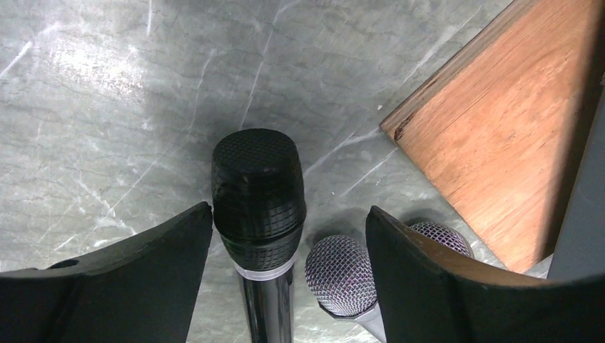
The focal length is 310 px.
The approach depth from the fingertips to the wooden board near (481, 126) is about 4.9 centimeters.
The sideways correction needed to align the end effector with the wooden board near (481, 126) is 10.6 centimeters right.
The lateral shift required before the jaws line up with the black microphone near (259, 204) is 1.1 centimeters left.
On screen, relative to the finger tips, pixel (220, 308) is lower.
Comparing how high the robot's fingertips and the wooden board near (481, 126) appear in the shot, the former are lower.
